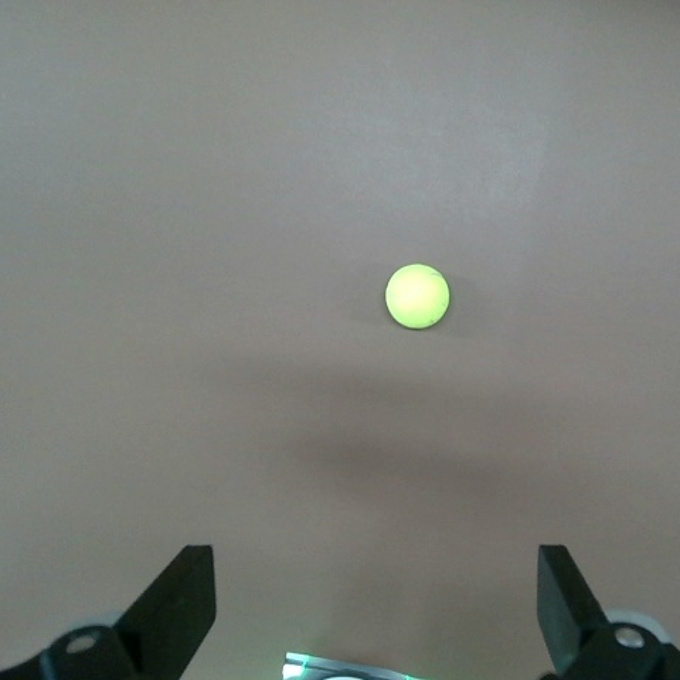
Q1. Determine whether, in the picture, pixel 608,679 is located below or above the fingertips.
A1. below

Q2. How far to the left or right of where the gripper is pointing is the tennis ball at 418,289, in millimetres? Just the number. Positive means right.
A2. +16

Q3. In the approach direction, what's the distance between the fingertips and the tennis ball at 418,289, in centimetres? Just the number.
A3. 39.4

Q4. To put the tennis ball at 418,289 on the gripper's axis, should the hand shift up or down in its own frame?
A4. up

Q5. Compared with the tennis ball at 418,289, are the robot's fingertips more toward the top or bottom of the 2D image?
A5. bottom

